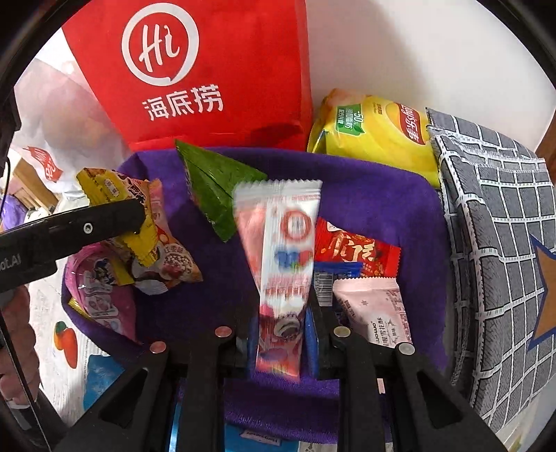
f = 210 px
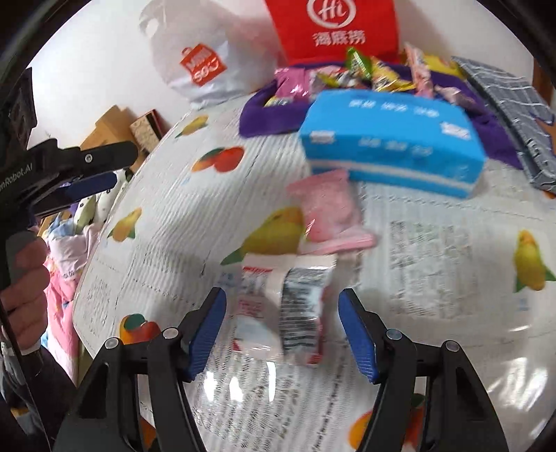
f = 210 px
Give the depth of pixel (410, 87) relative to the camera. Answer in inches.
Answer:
7.6 inches
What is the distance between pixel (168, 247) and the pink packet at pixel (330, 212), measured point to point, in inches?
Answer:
6.6 inches
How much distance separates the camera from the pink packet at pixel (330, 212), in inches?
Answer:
6.0 inches
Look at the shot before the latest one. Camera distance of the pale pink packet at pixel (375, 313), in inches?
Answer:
4.0 inches
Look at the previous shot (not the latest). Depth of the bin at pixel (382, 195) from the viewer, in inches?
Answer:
6.5 inches
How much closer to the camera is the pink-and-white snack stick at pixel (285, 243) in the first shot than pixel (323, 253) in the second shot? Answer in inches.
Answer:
2.2 inches
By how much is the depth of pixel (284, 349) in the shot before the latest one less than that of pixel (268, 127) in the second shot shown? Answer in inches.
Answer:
6.1 inches
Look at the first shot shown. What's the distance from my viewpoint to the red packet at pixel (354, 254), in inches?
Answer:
5.5 inches
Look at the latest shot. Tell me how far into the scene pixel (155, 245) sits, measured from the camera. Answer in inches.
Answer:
8.4 inches
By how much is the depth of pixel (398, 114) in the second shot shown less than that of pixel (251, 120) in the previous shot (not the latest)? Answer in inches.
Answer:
1.1 inches
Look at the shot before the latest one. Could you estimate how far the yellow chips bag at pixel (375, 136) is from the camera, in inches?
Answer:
6.8 inches
